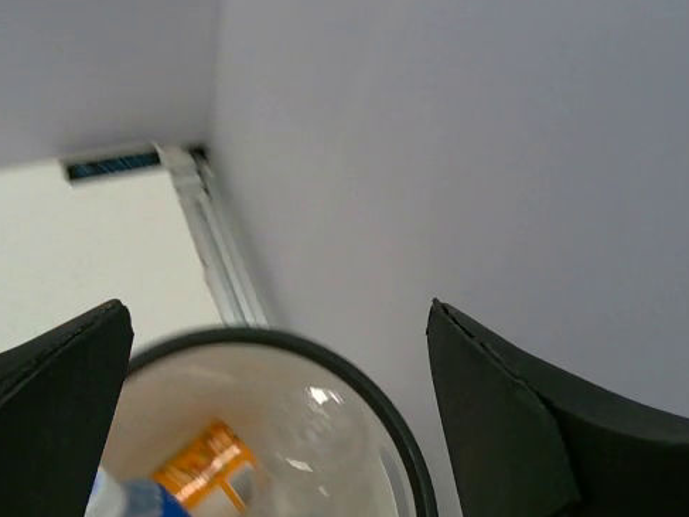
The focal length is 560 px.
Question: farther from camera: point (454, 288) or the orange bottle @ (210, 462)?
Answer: the orange bottle @ (210, 462)

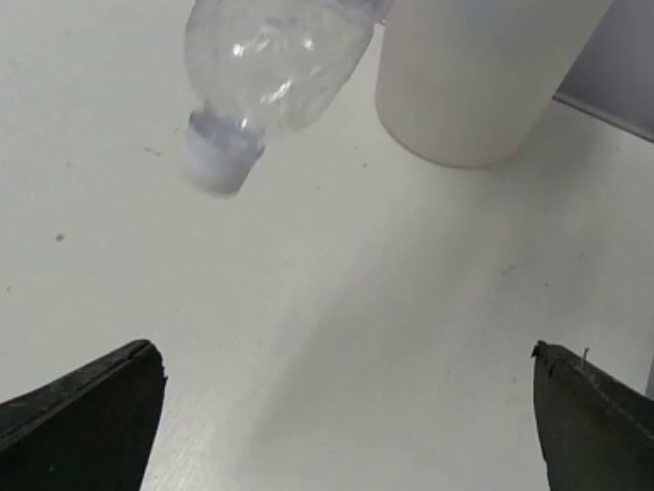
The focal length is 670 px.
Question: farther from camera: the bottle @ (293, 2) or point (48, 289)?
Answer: point (48, 289)

